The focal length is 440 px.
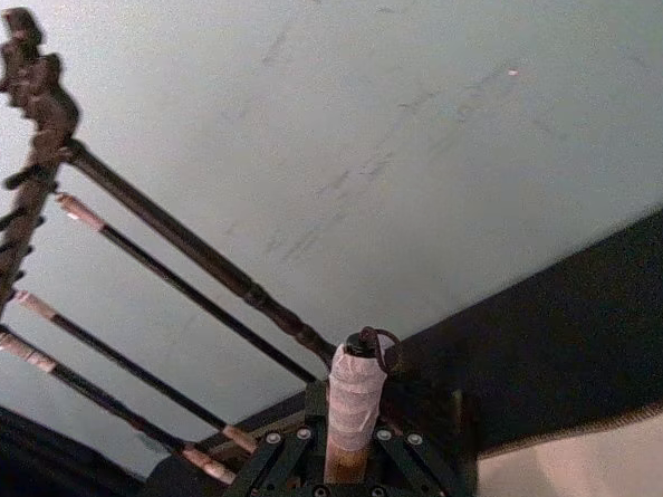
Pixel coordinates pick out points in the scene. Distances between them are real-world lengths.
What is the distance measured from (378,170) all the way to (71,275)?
436 millimetres

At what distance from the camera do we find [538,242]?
0.378 metres

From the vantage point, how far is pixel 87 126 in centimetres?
40.6

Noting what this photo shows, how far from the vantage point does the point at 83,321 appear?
0.627 meters

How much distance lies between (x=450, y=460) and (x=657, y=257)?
0.200 m

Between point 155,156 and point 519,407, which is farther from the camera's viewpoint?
point 155,156

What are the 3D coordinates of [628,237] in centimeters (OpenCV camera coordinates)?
(22.5, -0.8, 33.6)

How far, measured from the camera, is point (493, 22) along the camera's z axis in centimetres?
28.5

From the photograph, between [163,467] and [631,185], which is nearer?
[631,185]

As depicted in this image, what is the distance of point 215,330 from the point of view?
1.852 ft

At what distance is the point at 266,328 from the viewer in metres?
0.539

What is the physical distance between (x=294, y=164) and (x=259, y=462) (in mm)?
290

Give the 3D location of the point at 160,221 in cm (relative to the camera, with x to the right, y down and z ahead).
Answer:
(-9.1, -1.4, 23.2)

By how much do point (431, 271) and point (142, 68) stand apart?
31.1 centimetres

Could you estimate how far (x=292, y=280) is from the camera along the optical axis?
1.556ft

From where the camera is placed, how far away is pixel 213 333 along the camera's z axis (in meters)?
0.571

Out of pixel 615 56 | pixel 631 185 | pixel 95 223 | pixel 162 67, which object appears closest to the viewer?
pixel 95 223

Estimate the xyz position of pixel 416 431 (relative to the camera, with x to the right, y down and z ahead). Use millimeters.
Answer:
(55, 119, 284)

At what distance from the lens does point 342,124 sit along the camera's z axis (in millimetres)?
351

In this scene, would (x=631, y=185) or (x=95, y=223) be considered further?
(x=631, y=185)

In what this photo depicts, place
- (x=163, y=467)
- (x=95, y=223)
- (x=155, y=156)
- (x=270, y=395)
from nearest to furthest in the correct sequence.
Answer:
(x=95, y=223) < (x=155, y=156) < (x=270, y=395) < (x=163, y=467)

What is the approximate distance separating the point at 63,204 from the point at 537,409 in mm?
322

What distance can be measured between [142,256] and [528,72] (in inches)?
10.78
